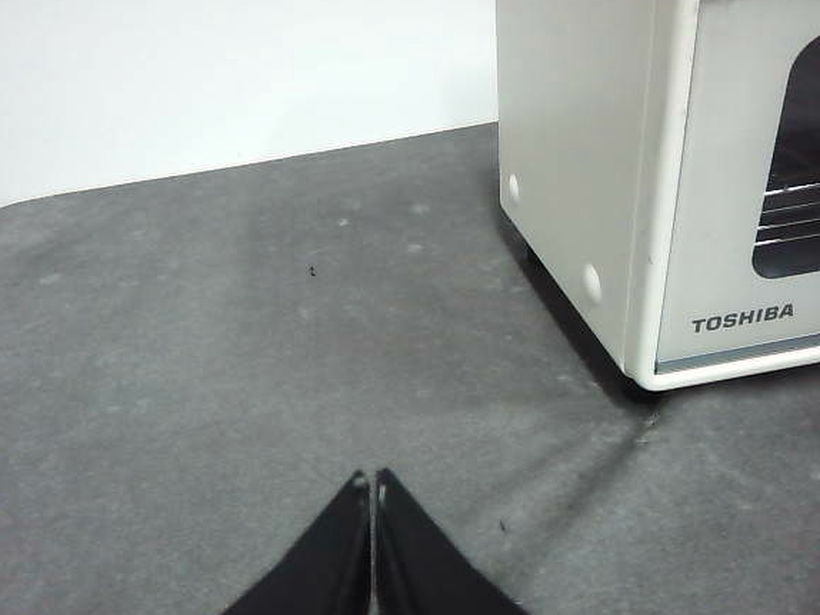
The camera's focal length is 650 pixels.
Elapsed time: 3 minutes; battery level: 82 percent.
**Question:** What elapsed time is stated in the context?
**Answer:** 3 minutes

**Question:** If I want the jaws centered on the oven @ (x=649, y=203) vertically in the wrist view, how far up or down do I go?
**Answer:** Up 3.3 centimeters

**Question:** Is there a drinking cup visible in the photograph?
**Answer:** No, there is no drinking cup visible in the photograph.

**Question:** Give me the depth of the oven @ (x=649, y=203).
**Answer:** 23.3 centimeters

**Question:** Does the oven @ (x=649, y=203) lie on the left-hand or right-hand side of the gripper?
**Answer:** Right

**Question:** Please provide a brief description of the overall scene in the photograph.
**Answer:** A white Toshiba oven, only partly in view, stands on a mottled grey surface with a plain white background behind it. Two dark gripper fingers extend into the view from the bottom edge. The rest of the surface is largely empty, apart from a few small specks and marks.

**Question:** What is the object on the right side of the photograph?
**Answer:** It is a white Toshiba oven.

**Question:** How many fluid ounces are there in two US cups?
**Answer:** 16 US fluid ounces

